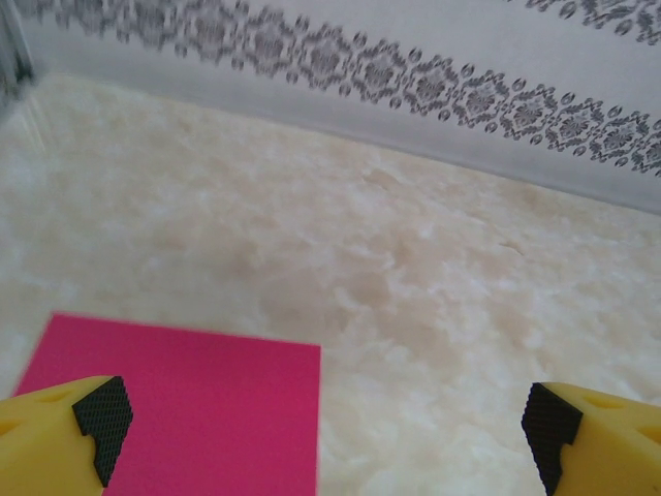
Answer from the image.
The extra depth of pixel (537, 125) over pixel (391, 462) is 20.3 centimetres.
The distance between the lens and pixel (331, 130) is 47.7 centimetres.
From the look of it, pixel (308, 76) is 44.6 centimetres from the camera.
Of pixel (89, 286) and pixel (193, 54), the lower depth value goes to pixel (89, 286).
